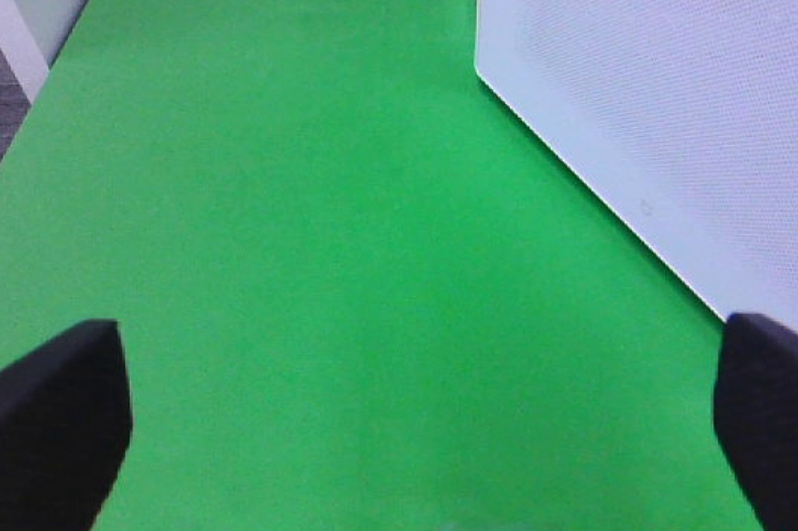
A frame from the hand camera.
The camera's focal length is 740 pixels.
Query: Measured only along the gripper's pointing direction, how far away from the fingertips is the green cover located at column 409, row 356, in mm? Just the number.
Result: 245
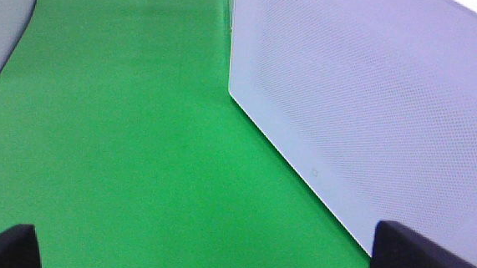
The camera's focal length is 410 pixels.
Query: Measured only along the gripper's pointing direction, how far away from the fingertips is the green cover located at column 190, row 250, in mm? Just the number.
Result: 226
